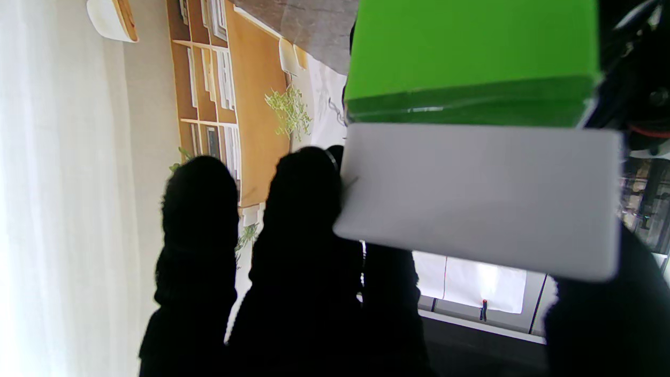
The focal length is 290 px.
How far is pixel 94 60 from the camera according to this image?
0.312m

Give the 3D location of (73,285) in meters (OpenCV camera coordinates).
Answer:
(-0.264, 0.098, 0.282)

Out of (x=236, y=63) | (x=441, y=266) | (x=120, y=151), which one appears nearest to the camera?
(x=120, y=151)

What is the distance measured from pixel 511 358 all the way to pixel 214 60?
445.5 cm

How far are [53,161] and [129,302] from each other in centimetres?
17.3

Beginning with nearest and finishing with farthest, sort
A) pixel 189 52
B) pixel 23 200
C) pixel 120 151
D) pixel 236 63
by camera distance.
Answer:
1. pixel 23 200
2. pixel 120 151
3. pixel 189 52
4. pixel 236 63

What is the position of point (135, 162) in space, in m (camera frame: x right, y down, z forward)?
(-0.240, -0.031, 0.341)

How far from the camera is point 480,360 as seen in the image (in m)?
3.466

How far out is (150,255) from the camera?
35.3cm

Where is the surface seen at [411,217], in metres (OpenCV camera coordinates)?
(0.020, 0.008, 0.078)

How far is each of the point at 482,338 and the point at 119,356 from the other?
424.1cm

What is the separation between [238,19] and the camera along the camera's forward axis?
1.717ft

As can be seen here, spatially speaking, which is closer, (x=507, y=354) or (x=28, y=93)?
(x=28, y=93)

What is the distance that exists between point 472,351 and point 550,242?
4.415 m

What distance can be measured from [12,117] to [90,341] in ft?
0.765

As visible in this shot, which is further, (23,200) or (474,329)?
(474,329)

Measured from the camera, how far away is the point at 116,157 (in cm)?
32.4

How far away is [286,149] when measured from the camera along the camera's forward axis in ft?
2.020

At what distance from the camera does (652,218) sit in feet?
11.703

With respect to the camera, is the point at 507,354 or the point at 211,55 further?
the point at 507,354

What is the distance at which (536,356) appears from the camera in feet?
11.402

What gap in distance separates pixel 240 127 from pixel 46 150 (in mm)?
263

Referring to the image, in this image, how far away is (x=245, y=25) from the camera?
0.537 metres
